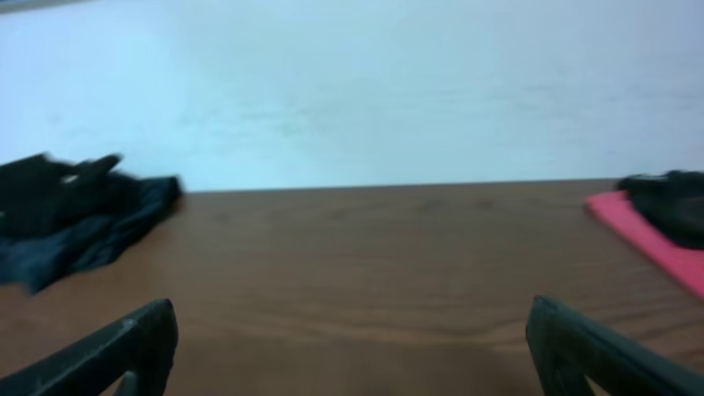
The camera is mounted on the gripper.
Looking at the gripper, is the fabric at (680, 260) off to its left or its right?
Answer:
right
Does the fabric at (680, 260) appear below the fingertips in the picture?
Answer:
no
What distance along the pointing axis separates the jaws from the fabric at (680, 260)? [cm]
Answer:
22.7 centimeters
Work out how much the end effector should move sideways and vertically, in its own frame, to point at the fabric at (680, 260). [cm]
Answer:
right 33.1 centimeters, down 13.4 centimeters
